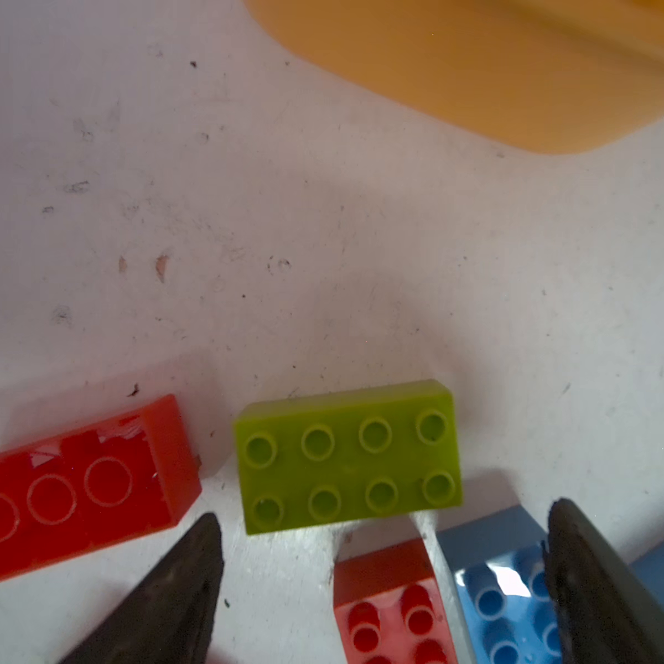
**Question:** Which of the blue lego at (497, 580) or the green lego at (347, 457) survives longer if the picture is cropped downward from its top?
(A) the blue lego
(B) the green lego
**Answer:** (A)

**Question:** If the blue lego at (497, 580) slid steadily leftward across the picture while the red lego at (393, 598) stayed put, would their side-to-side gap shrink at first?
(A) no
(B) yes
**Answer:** (B)

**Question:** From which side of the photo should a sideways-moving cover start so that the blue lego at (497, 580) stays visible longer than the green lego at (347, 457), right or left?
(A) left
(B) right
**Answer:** (A)

